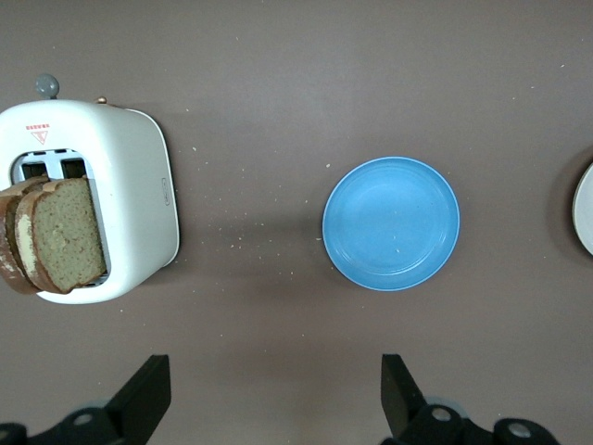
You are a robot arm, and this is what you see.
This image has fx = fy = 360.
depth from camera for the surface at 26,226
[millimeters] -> about 312mm
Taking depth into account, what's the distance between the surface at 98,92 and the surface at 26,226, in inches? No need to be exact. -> about 11in
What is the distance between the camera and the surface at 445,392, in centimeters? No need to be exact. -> about 60cm
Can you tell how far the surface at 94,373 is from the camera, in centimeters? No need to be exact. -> about 60cm
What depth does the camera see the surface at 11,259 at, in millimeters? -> about 320mm
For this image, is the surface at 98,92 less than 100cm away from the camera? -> yes
